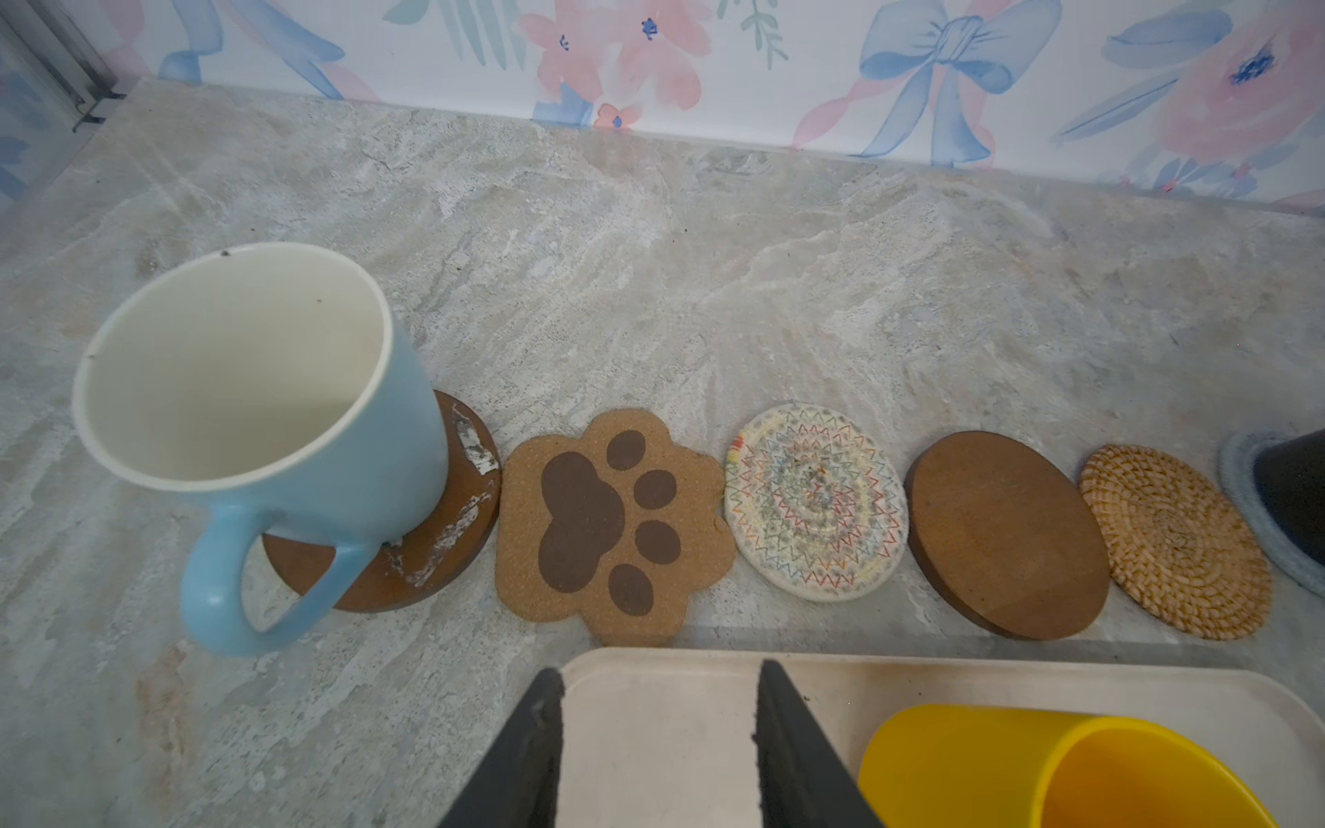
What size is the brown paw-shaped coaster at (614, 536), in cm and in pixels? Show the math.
Physical span: about 11.5 cm
Edges: (608, 644), (628, 409)
Span in pixels = sqrt((628 - 608)^2 + (644 - 409)^2) = 236 px
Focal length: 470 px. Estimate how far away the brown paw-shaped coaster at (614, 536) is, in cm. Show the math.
Distance from the camera = focal length * physical span / span in pixels = 470 * 11.5 / 236 = 22.9 cm
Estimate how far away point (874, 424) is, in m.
0.29
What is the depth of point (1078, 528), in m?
0.26
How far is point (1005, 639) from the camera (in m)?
0.24
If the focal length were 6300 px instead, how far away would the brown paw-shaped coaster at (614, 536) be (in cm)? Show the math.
Distance from the camera = focal length * physical span / span in pixels = 6300 * 11.5 / 236 = 307.0 cm
